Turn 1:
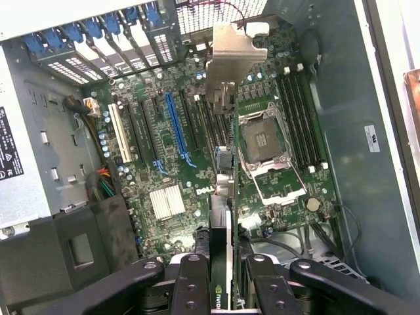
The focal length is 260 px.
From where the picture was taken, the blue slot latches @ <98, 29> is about 0.257 meters away.
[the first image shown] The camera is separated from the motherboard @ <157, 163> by 0.369 meters.
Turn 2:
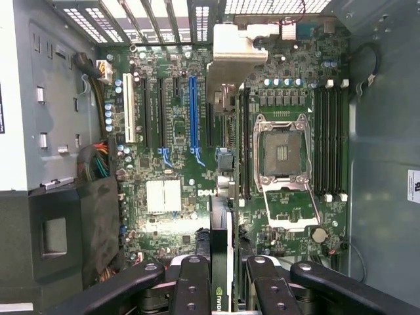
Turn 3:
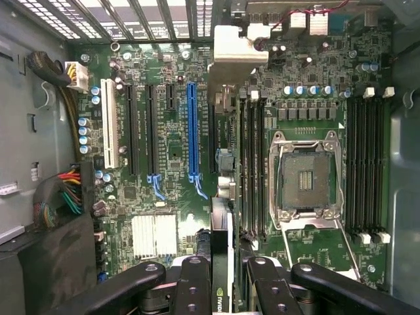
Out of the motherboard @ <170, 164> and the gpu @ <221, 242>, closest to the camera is the gpu.
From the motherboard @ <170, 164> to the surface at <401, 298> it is 0.275 meters.
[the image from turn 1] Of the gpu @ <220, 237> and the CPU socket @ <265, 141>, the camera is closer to the gpu.
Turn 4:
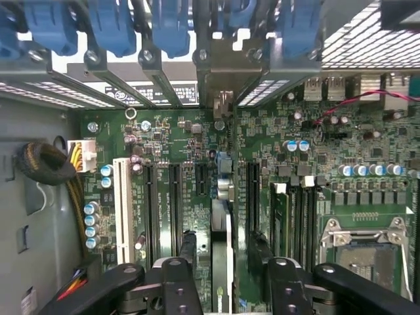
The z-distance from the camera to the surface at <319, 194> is 0.211 meters.
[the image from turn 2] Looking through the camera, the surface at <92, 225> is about 0.248 meters away.
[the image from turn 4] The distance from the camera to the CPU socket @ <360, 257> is 0.214 meters.
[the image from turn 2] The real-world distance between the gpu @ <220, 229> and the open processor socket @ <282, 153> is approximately 0.235 meters.
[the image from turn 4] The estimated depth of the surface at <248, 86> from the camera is 0.123 meters.
